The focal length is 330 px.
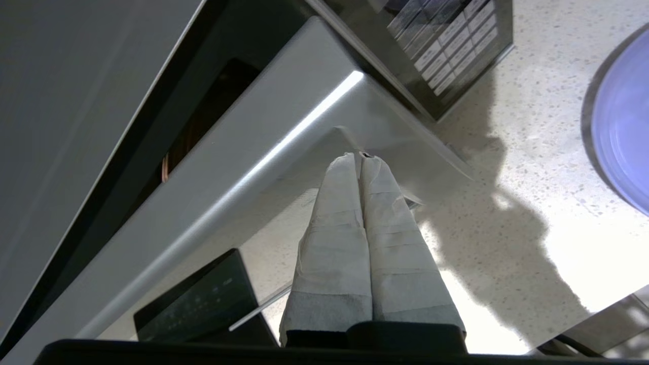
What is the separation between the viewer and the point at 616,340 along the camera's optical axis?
89.6 centimetres

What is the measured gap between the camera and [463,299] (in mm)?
341

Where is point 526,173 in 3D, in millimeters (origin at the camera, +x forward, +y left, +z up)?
(320, -198, 10)

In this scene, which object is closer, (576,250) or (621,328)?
(576,250)

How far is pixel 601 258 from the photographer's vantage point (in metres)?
0.287

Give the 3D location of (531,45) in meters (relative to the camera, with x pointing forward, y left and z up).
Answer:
(0.326, -0.207, 0.139)

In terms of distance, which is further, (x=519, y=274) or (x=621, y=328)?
(x=621, y=328)

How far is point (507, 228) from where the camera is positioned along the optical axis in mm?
325

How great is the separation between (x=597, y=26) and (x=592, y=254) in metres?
0.211

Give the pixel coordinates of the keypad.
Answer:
(446,45)

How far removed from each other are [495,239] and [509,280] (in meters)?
0.042

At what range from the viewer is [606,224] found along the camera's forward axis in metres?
0.287

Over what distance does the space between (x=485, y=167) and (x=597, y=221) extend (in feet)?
0.345

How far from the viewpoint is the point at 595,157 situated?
0.294m

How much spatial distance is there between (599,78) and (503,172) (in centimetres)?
11.6

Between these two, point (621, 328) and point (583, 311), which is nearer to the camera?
point (583, 311)

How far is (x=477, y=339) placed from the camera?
0.331m

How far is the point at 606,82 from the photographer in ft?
0.922
